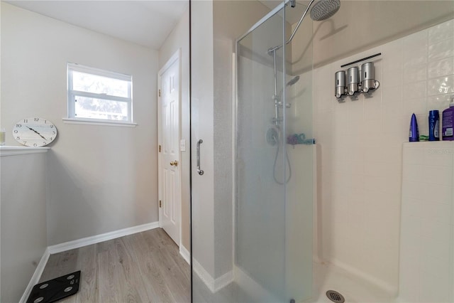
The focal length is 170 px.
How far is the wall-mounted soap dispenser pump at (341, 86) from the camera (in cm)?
132.8
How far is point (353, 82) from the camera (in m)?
1.26
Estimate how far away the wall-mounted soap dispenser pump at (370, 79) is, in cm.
118.6
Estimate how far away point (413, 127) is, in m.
1.02
